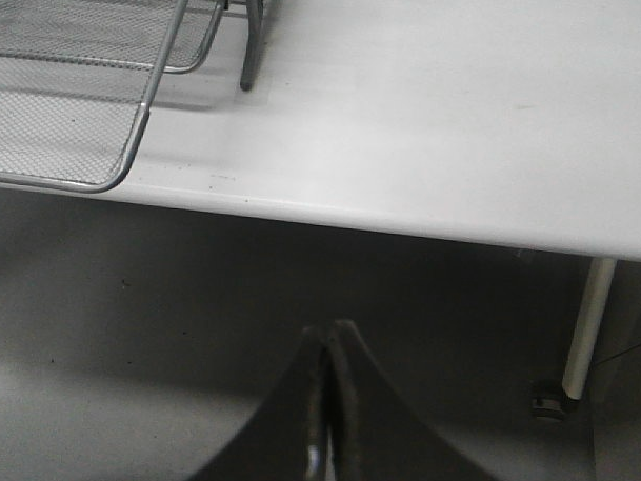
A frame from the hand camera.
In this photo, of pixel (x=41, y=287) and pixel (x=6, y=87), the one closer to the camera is pixel (x=6, y=87).
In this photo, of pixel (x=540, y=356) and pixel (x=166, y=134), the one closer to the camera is pixel (x=166, y=134).
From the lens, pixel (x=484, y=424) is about 104.5 cm away.
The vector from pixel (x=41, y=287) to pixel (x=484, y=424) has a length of 100.7 cm.
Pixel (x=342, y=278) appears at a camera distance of 118.0 cm.
